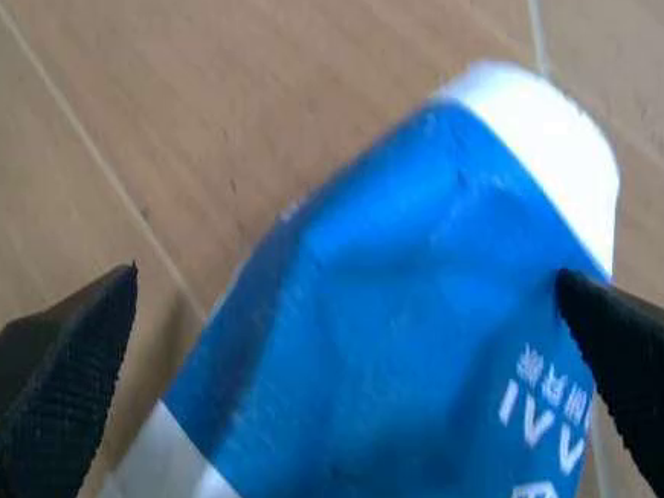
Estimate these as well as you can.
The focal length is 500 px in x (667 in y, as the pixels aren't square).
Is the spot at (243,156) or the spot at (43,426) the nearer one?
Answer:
Comparing how far the spot at (243,156) and the spot at (43,426) are from the camera, the nearer is the spot at (43,426).
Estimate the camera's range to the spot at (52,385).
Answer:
The spot at (52,385) lies at roughly 0.080m from the camera.
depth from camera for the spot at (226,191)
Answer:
The spot at (226,191) has a depth from the camera of 0.193m.
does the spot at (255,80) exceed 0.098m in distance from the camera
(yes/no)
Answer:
yes
